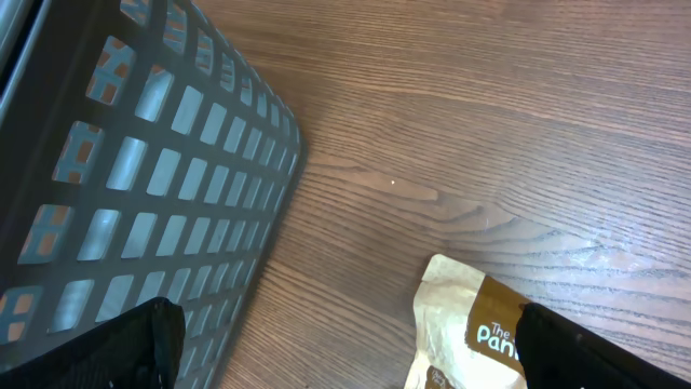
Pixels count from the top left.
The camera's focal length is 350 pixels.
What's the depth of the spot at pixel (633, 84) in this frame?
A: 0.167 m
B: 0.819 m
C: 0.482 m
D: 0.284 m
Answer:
D
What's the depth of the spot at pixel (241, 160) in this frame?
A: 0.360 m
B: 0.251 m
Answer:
B
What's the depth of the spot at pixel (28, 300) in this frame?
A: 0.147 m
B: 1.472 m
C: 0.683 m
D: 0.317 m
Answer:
A
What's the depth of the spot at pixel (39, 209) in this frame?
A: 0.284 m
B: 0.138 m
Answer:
B
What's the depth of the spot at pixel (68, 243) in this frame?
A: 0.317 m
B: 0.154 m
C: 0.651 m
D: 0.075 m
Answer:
B
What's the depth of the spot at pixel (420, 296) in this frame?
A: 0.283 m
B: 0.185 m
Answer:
A
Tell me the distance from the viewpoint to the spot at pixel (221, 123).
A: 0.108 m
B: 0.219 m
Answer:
B
